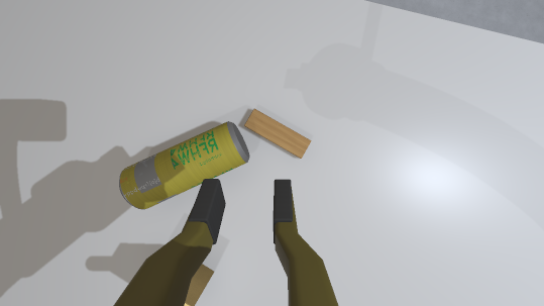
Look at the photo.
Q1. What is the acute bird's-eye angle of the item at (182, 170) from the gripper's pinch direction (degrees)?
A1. 25°

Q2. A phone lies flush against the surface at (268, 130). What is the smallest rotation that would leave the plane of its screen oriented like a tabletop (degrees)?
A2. 1°

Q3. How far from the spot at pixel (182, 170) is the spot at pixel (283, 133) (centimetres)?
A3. 12.1 cm

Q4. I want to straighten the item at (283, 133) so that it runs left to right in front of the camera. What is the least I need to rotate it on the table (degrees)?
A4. 30°

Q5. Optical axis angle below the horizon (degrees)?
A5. 87°

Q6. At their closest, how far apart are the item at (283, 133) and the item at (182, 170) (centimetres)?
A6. 0.8 cm

